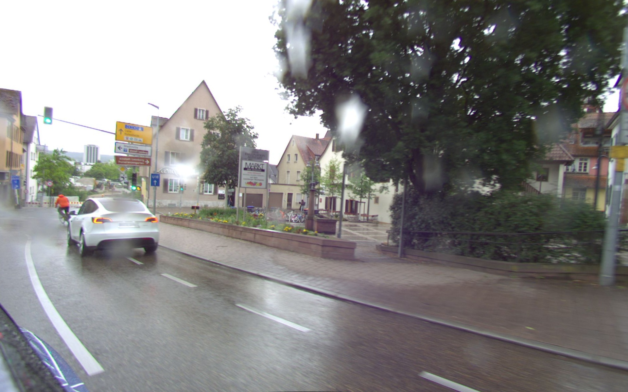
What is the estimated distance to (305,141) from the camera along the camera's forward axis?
2093 inches

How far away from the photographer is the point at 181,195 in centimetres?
3810

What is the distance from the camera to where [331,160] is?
117ft

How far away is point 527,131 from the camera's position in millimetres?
8017

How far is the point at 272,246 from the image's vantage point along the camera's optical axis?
10.2 meters

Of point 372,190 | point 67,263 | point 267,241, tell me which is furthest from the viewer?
point 372,190

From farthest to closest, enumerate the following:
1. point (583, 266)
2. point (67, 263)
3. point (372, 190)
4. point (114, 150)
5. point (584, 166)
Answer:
point (584, 166) > point (372, 190) > point (114, 150) > point (67, 263) > point (583, 266)

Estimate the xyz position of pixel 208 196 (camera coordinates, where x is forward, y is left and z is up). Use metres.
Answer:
(41.88, 12.96, -0.18)

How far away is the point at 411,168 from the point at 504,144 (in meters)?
3.00

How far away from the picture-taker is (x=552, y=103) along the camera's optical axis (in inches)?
323

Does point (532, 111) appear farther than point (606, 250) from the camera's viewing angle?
Yes

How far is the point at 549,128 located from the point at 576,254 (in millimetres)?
5088

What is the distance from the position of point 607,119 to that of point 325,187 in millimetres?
29309

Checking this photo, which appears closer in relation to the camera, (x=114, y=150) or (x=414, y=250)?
(x=414, y=250)

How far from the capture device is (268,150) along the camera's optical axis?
15.3 metres

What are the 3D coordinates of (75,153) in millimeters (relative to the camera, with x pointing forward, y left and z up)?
(19310, 13805, 2364)

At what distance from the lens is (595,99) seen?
7.73m

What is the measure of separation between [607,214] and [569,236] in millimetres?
712

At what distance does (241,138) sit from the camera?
20.8 m

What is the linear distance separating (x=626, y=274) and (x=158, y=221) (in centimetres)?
994

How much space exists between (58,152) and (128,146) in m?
28.5

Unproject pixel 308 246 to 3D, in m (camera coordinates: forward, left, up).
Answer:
(8.63, 0.01, -1.33)

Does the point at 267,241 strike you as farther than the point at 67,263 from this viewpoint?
Yes
